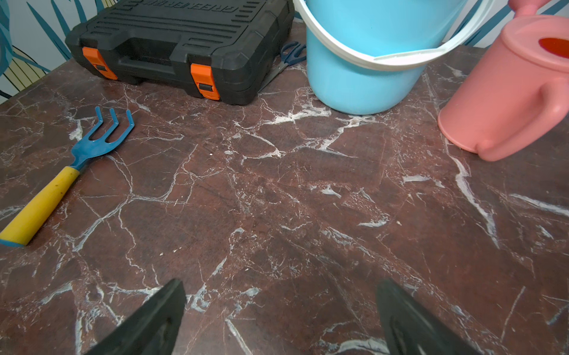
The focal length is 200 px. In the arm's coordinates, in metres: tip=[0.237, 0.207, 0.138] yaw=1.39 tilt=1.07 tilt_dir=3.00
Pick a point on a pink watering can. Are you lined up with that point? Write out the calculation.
Pink watering can: pixel (508, 102)
Spot straight below the gripper: (287, 306)
Error right in the image ≈ 0.247 m
Error up in the image ≈ 0.176 m
Image right, in the arm's axes = (cos(yaw), sin(yaw)) = (cos(1.39), sin(1.39)) = (0.180, 0.984)
Image up, in the arm's axes = (-sin(yaw), cos(yaw)) = (-0.984, 0.180)
Move = error right · image right + error up · image up = 0.247 · (0.180, 0.984) + 0.176 · (-0.984, 0.180) = (-0.129, 0.275) m
Target = tip + move = (0.237, 0.207) + (-0.129, 0.275) = (0.108, 0.482) m
Length of the move = √((-0.129)² + 0.275²) = 0.304 m
Lined up (within 0.02 m)? 0.304 ≥ 0.02, so no
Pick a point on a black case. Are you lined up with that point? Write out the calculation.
Black case: pixel (151, 37)
Spot straight below the gripper: (287, 306)
Error right in the image ≈ -0.230 m
Error up in the image ≈ 0.365 m
Image right, in the arm's axes = (cos(yaw), sin(yaw)) = (cos(1.39), sin(1.39)) = (0.180, 0.984)
Image up, in the arm's axes = (-sin(yaw), cos(yaw)) = (-0.984, 0.180)
Move = error right · image right + error up · image up = -0.230 · (0.180, 0.984) + 0.365 · (-0.984, 0.180) = (-0.401, -0.161) m
Target = tip + move = (0.237, 0.207) + (-0.401, -0.161) = (-0.164, 0.046) m
Length of the move = √((-0.401)² + (-0.161)²) = 0.432 m
Lined up (within 0.02 m)? 0.432 ≥ 0.02, so no
